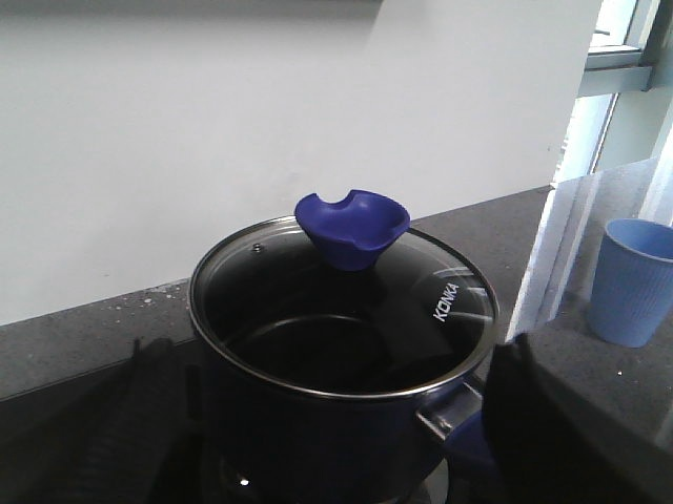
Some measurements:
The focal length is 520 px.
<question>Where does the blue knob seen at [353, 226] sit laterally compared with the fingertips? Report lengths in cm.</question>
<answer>Right: 1.2 cm</answer>
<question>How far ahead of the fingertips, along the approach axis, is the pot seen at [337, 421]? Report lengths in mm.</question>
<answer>Approx. 92 mm</answer>
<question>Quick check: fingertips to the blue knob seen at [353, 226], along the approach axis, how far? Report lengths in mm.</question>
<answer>Approx. 164 mm</answer>
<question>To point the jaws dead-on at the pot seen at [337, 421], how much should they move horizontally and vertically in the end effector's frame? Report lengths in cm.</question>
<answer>Right: 0.2 cm, down: 9.0 cm</answer>
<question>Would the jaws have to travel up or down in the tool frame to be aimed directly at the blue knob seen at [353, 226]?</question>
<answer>Down</answer>
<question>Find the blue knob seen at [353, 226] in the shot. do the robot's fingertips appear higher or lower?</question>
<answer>Lower</answer>
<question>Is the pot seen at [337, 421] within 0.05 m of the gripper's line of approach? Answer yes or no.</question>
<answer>No</answer>
